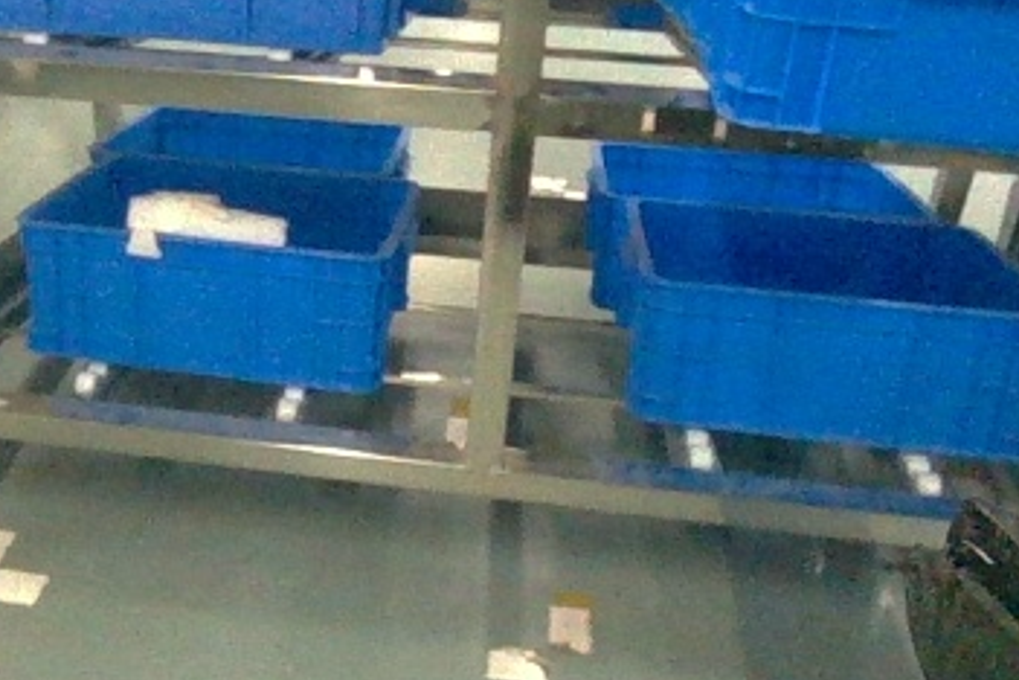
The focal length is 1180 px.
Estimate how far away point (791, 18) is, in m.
0.844
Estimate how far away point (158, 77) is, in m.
1.037
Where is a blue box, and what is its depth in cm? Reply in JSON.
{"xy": [300, 315], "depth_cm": 128.1}
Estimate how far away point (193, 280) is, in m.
1.285
